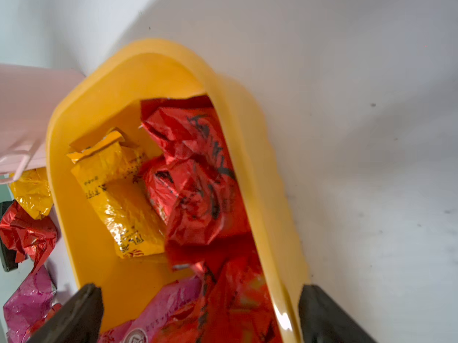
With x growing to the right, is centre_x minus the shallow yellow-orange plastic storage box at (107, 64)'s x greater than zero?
yes

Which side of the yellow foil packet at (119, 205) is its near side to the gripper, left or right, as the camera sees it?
right

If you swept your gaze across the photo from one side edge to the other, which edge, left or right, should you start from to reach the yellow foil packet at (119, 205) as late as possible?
right

